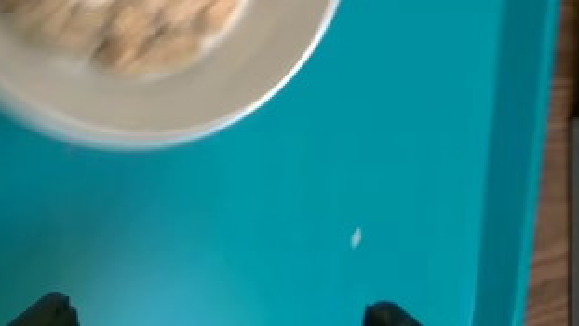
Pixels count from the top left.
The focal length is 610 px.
Distance from camera to the spot at (326, 187): does it exceed 10cm? Return JSON. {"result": true}
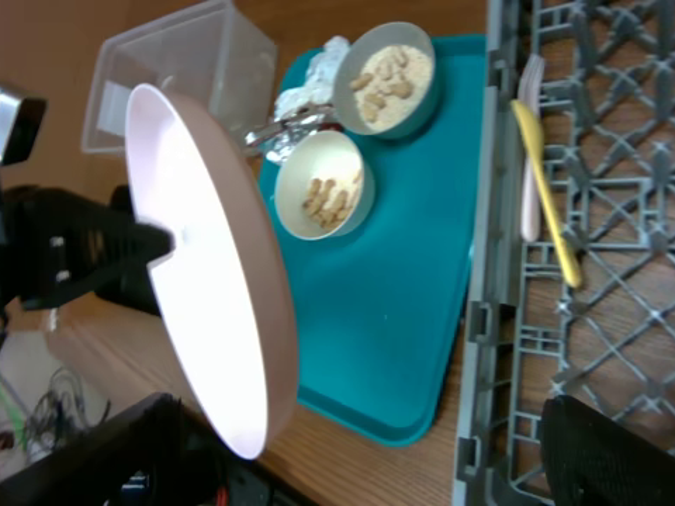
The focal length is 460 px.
Distance from camera to the spot at (6, 172): does it exceed 40cm? Return JSON. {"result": true}
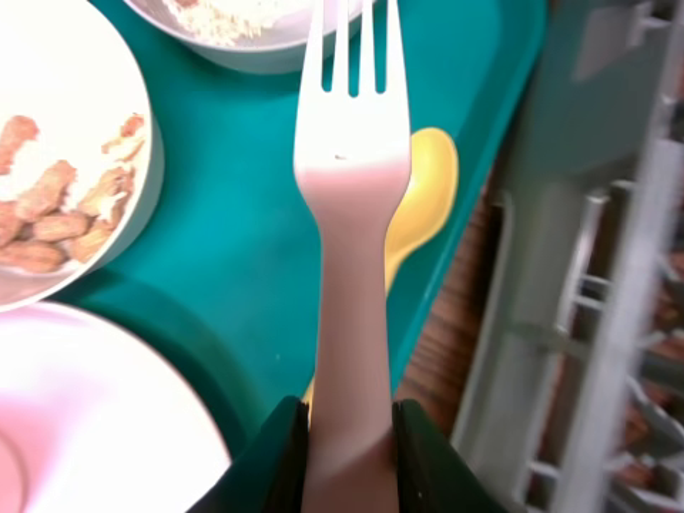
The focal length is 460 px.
Distance from camera to the spot at (646, 37): does it exceed 9cm? Return JSON. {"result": true}
